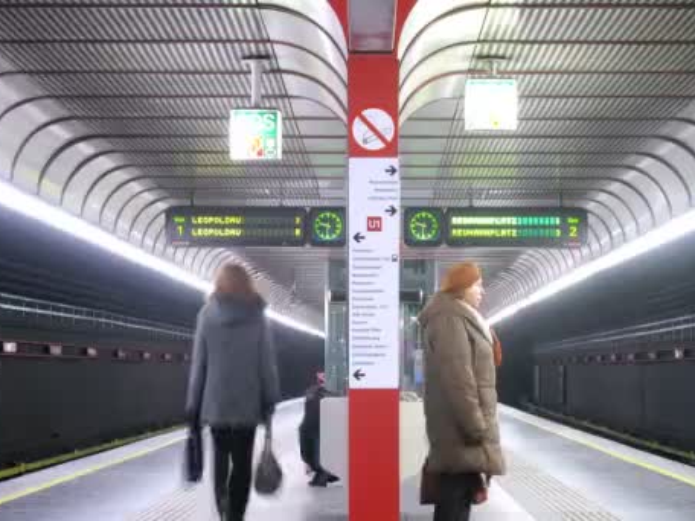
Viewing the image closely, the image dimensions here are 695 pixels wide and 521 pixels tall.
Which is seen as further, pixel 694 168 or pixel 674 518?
pixel 694 168

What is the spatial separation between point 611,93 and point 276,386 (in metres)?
7.08

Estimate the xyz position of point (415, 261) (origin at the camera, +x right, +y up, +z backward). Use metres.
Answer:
(1.23, -0.01, -20.28)

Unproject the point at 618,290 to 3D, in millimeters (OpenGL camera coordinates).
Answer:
(4862, -534, -20011)

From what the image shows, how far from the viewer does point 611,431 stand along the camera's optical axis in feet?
77.0

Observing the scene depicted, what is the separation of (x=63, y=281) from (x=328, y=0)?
30.8 ft

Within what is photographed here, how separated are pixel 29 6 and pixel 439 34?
337cm

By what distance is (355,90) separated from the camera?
281 inches

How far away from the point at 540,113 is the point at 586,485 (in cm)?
429

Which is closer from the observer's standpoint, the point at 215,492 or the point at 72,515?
the point at 215,492

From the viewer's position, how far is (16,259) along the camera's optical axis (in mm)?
13369

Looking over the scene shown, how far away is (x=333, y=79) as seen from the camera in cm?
1068

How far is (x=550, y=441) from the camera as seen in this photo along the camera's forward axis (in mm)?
17135

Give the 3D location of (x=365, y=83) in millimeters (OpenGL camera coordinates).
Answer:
(112, 1133, -7132)

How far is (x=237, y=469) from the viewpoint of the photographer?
6019 millimetres

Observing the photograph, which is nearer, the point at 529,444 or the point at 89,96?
the point at 89,96

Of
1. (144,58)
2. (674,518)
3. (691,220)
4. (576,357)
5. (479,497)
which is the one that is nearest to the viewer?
(479,497)

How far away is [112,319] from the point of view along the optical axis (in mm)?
18384

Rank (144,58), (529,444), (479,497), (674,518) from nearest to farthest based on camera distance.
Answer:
(479,497) → (674,518) → (144,58) → (529,444)

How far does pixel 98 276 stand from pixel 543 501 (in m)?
8.90

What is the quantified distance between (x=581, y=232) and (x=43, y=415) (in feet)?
24.8

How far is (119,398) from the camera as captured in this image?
18852mm

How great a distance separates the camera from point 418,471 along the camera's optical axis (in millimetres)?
8141
